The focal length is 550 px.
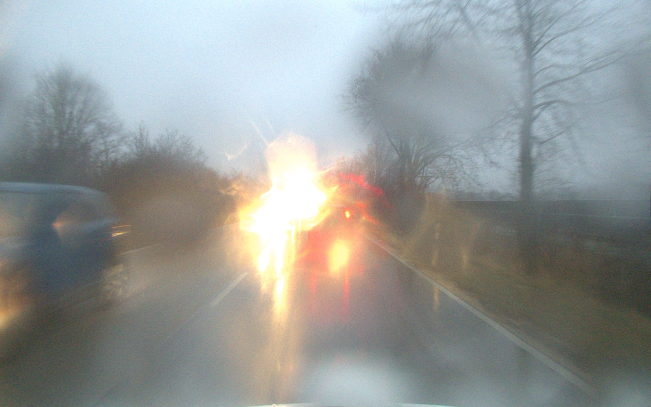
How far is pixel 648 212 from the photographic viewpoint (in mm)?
10795

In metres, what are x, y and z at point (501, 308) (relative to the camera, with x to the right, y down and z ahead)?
(2.55, 1.54, 8.18)

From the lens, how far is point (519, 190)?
545 inches

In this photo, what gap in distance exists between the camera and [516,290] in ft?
31.7

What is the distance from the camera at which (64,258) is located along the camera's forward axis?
599 centimetres

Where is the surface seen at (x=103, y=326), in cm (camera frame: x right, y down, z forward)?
(-274, 146, 661)

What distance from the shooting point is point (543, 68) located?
13.7 metres

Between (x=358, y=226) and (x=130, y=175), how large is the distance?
56.9 ft

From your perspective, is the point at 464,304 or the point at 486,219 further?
the point at 486,219

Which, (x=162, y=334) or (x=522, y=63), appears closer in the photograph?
(x=162, y=334)

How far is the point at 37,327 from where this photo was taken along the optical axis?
220 inches

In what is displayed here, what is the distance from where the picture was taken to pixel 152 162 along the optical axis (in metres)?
37.1

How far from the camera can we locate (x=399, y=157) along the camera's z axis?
121 feet

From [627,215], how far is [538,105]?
3.36m

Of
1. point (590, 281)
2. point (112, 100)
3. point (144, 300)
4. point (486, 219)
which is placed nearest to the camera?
point (144, 300)

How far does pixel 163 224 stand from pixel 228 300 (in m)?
24.2

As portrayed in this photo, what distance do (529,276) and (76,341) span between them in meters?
10.2

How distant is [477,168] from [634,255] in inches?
623

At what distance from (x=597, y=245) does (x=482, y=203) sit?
889cm

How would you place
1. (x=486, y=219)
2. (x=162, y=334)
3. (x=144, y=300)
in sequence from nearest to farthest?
1. (x=162, y=334)
2. (x=144, y=300)
3. (x=486, y=219)

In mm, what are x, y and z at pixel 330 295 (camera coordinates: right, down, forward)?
(-23, 3031, 18355)

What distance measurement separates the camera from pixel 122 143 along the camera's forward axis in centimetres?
2977

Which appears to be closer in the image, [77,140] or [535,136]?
[535,136]
